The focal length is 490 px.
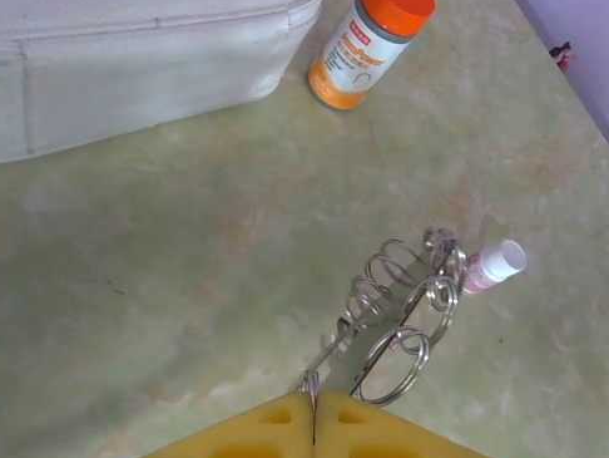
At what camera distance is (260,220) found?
1.116 ft

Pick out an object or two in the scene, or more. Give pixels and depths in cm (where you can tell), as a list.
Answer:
- keyring (402, 310)
- case (95, 34): 23.9 cm

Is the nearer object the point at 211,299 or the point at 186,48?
the point at 186,48

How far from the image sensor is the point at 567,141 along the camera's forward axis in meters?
0.566

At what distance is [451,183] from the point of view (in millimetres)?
445

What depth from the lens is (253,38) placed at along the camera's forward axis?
0.979 ft

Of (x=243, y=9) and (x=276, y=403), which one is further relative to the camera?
(x=243, y=9)

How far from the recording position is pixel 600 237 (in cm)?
51.5

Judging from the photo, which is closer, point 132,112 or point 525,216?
point 132,112

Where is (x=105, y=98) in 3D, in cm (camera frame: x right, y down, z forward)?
(-11.0, -7.2, 27.4)

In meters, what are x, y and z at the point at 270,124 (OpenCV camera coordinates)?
(-0.026, -0.080, 0.379)

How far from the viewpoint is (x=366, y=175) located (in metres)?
0.402

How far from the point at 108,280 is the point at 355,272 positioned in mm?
167

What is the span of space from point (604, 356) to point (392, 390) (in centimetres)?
24.0

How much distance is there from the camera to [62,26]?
0.755 ft

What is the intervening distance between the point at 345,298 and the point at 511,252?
0.130 metres

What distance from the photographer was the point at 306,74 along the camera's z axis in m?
0.420

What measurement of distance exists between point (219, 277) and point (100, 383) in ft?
0.297
